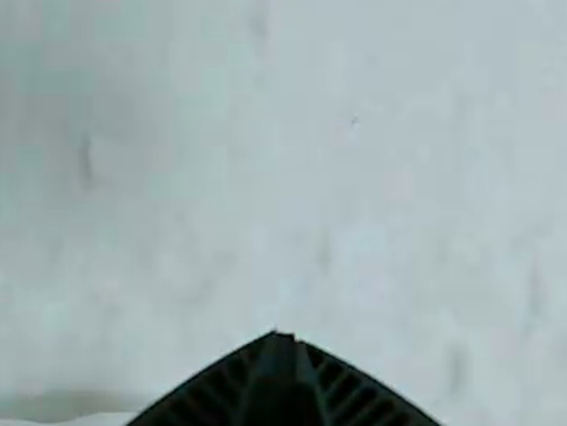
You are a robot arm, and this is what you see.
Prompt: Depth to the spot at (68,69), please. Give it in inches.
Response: The depth is 7.1in.

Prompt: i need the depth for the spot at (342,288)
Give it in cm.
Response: It's roughly 18.3cm from the lens.

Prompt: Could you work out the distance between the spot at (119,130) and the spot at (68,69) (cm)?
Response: Roughly 1.8cm in a straight line.

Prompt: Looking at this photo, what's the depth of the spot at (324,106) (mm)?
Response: The spot at (324,106) sits about 180mm away.

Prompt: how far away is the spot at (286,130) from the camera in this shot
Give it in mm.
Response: The spot at (286,130) sits about 181mm away.

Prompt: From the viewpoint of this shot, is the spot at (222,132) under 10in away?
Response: Yes

